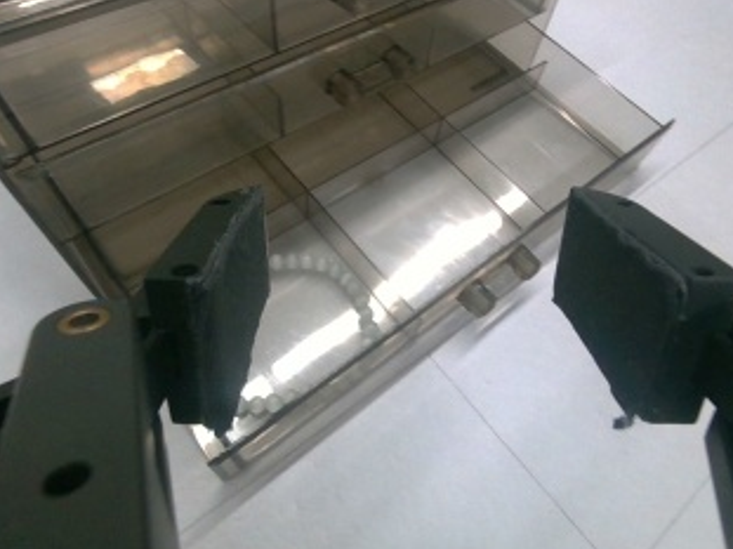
For this image, determine the depth of the spot at <503, 67>.
1: 0.41 meters
2: 0.27 meters
3: 0.64 meters
=> 2
which one closer to camera, the spot at <185, 189> or the spot at <557, 111>?
1: the spot at <185, 189>
2: the spot at <557, 111>
=> 1
how much behind the spot at <215, 491> is the spot at <20, 250>
1: 0.06 meters
2: 0.04 meters
=> 2
Estimate the camera's range to the spot at <302, 100>.
1: 0.18 meters
2: 0.11 meters
=> 1
Range to the spot at <463, 437>?
1: 0.17 meters
2: 0.26 meters
3: 0.39 meters
4: 0.11 meters
=> 1
How far apart, point to point, are the spot at <215, 491> and the spot at <302, 100>?
1: 0.13 meters
2: 0.26 meters
=> 1
what's the real distance the spot at <20, 250> to the spot at <185, 189>
1: 0.05 meters
2: 0.08 meters
=> 2
How far is it from the spot at <557, 111> over to the spot at <503, 67>?
1: 0.10 meters
2: 0.02 meters
3: 0.04 meters
4: 0.06 meters
=> 3
